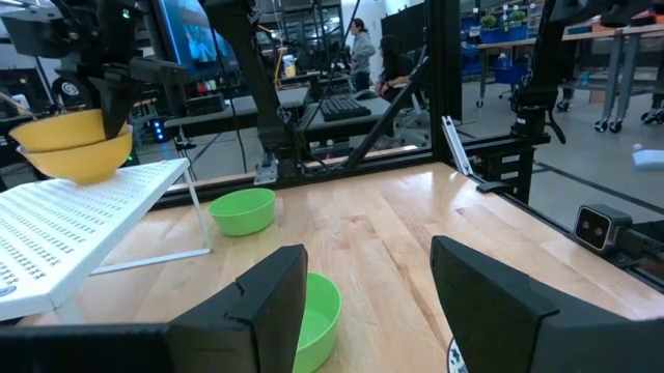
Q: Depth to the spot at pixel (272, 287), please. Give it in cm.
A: About 7.2 cm.
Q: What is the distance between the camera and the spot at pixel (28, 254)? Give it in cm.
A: About 24.8 cm.
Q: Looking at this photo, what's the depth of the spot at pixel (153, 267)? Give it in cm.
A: About 51.8 cm.
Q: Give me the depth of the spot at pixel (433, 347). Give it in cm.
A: About 31.1 cm.
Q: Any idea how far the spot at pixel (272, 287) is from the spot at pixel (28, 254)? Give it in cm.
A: About 28.0 cm.
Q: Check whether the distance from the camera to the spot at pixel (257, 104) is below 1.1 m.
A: Yep.
